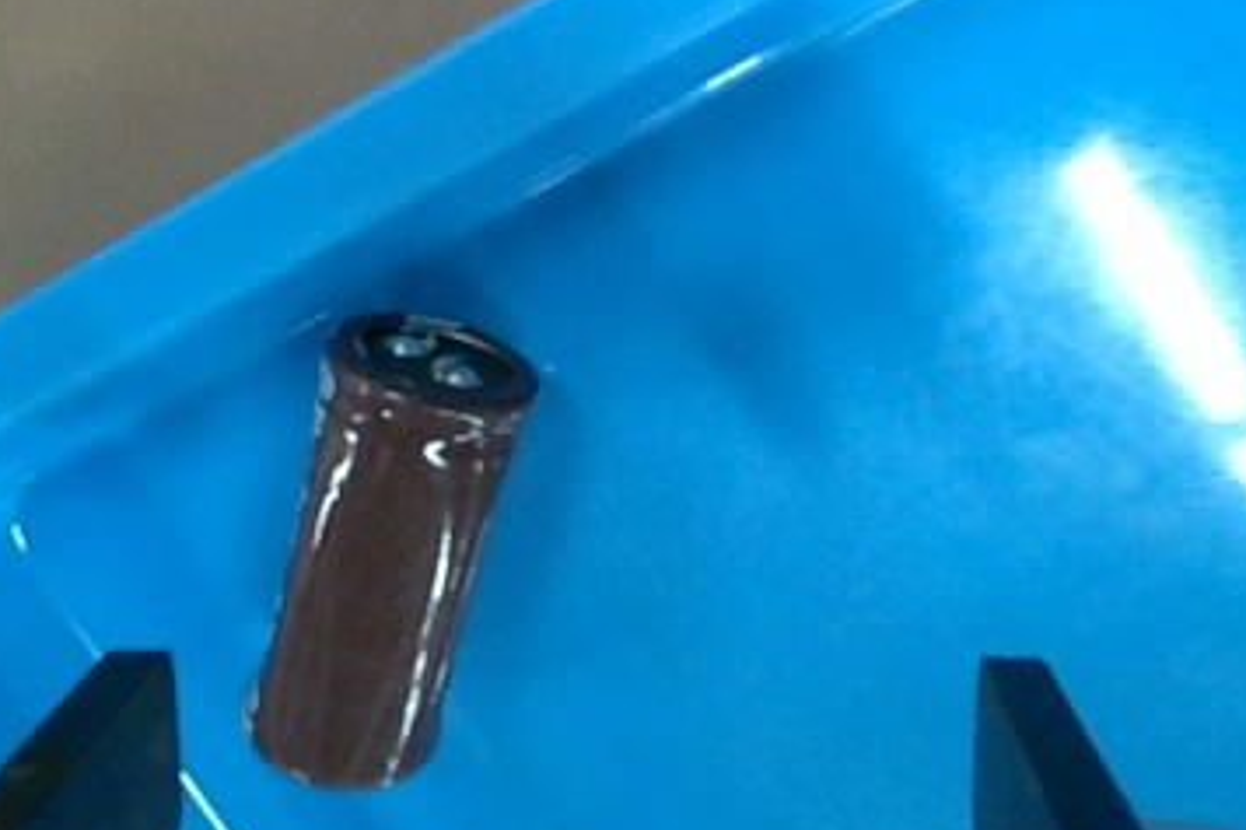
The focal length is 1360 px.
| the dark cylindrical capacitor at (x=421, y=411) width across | 2.3cm |
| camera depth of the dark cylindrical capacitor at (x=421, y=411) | 17.1cm |
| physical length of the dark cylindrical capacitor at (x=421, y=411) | 6.5cm |
